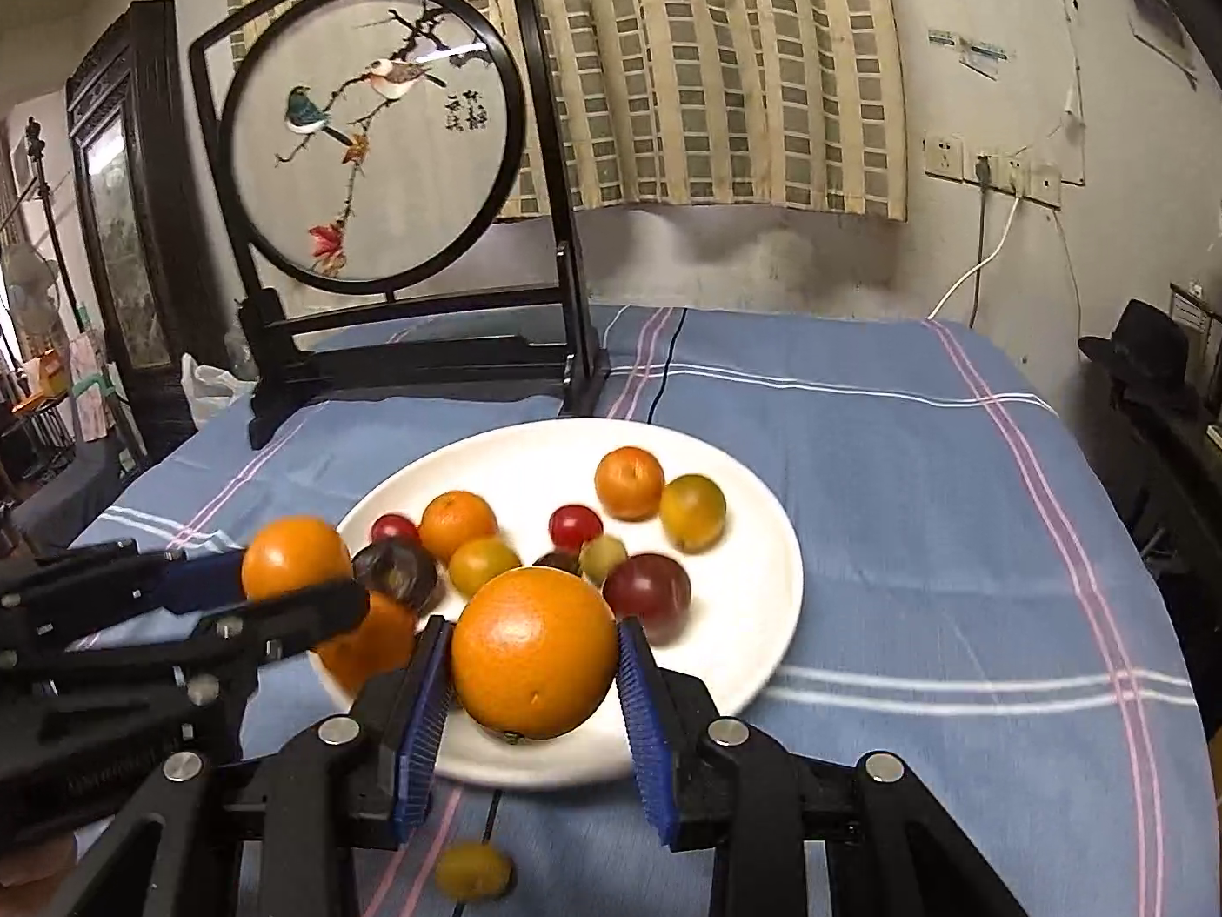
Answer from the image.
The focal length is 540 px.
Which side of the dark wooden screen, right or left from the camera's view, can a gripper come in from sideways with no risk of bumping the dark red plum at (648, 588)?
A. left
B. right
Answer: A
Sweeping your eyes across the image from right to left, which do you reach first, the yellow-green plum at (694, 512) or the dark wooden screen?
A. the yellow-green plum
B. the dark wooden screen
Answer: A
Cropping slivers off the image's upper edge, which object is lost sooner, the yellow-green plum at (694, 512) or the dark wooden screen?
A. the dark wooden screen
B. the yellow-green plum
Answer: A
